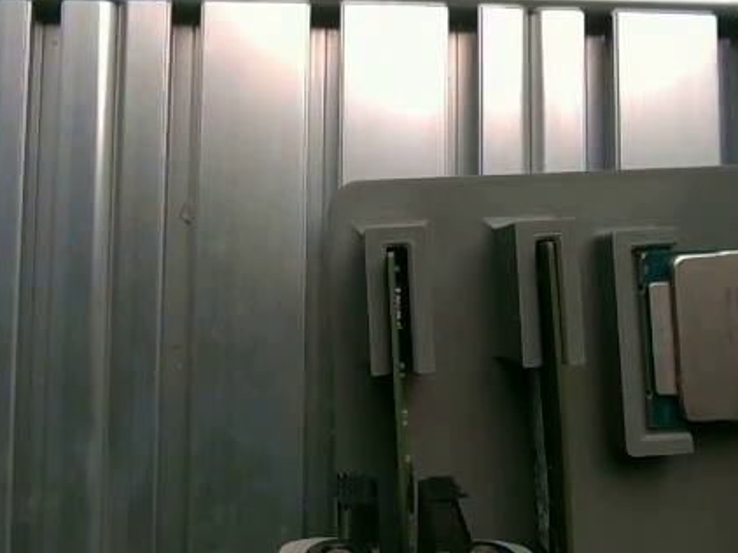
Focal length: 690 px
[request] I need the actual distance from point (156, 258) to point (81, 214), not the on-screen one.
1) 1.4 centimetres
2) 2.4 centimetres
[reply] 2)
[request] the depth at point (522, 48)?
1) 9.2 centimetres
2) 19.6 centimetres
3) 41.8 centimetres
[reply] 2)
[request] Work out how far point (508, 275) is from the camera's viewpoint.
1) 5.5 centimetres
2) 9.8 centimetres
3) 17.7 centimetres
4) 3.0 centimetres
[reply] 3)
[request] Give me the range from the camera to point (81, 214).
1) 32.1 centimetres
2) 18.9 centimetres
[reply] 2)
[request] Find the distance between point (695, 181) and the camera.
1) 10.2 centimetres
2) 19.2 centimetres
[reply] 2)
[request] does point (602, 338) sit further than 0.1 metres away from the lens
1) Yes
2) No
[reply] 1)
